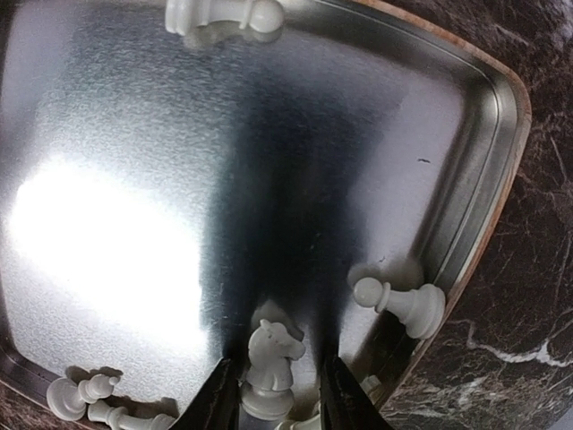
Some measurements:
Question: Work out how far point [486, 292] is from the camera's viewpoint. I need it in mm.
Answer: approx. 85 mm

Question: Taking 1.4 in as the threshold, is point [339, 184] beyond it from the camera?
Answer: yes

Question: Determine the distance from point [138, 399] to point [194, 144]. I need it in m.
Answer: approx. 0.11 m

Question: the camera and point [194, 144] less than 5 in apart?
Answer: yes

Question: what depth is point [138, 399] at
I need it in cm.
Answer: approx. 10 cm

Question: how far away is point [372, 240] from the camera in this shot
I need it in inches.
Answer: approx. 3 in

